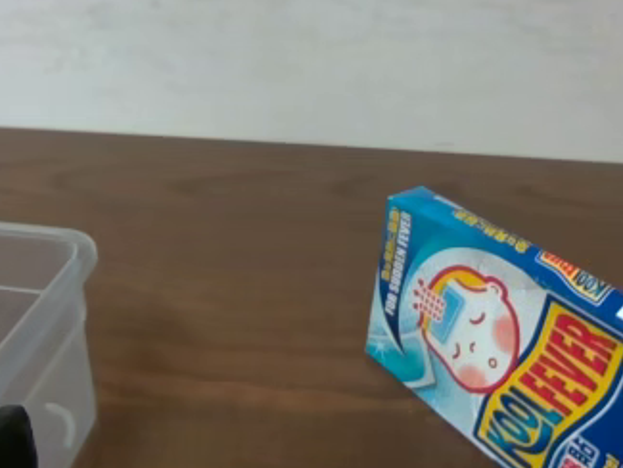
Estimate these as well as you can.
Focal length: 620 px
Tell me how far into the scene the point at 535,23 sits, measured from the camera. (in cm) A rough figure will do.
54 centimeters.
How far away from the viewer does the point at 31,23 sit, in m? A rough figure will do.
Approximately 0.57 meters.
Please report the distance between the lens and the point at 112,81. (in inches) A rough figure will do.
Close to 23 inches.
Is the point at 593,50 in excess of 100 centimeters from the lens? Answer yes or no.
no
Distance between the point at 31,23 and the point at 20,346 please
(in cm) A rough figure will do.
About 45 centimeters apart.
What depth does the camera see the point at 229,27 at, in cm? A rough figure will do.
Roughly 56 centimeters.
